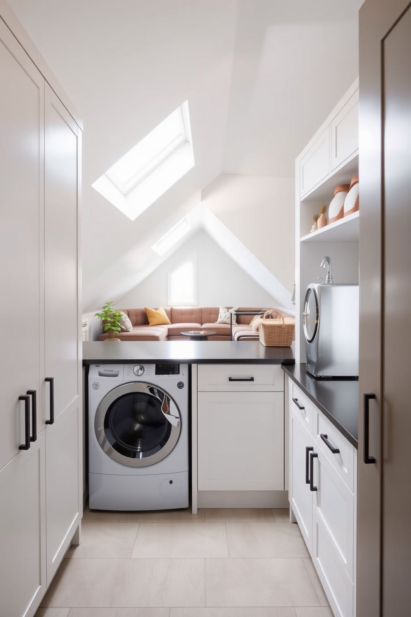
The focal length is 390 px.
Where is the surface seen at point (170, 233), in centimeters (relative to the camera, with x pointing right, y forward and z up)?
(-66, 722, 141)

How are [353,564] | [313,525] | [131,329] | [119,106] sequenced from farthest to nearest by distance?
[131,329]
[119,106]
[313,525]
[353,564]

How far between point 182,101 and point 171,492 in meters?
2.46

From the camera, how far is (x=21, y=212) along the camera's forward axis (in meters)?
1.14

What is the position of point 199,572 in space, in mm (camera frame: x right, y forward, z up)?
(-25, 1712, -1171)

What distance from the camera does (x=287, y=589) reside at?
160 cm

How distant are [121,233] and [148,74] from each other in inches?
82.2

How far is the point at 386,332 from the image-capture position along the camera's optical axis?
0.82m

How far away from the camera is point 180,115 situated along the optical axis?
3.37 m

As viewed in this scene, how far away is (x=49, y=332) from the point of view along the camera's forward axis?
1392 mm

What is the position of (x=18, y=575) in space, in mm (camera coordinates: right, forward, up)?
(-567, 1170, -808)

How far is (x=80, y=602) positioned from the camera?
1525mm

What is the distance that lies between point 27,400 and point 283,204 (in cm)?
447

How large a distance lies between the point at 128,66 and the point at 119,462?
2086mm

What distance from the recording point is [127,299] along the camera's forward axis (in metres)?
8.20

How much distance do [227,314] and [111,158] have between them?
5.35 metres

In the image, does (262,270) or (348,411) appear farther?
(262,270)

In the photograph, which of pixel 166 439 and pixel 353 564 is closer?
pixel 353 564

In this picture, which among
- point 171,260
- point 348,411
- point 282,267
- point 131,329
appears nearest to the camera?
point 348,411

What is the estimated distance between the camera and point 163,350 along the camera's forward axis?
250cm

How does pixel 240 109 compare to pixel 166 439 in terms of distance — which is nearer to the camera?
pixel 166 439

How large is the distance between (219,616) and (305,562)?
1.69 feet

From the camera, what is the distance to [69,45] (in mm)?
1591
